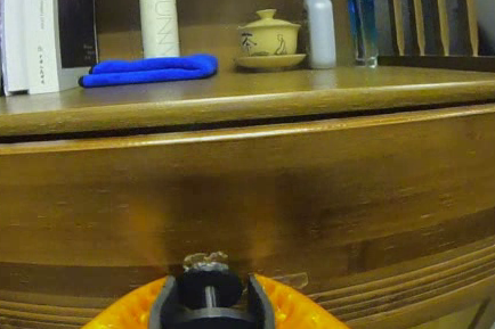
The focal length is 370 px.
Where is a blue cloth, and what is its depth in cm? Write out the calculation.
Pixel: (148, 70)
Edge pixels: (83, 76), (217, 64)
Apparent size = √((217 − 83)² + (76 − 64)²) = 135 px
Real size ≈ 14.4 cm
Distance = focal length × real size ÷ apparent size = 370 × 14.4 ÷ 135 = 39.5 cm
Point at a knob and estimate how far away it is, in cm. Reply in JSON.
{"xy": [209, 322], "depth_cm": 11.4}
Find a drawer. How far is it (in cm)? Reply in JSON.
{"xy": [202, 205], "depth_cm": 14.7}
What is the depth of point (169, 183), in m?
0.14
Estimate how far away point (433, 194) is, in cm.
15.2
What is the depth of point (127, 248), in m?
0.15
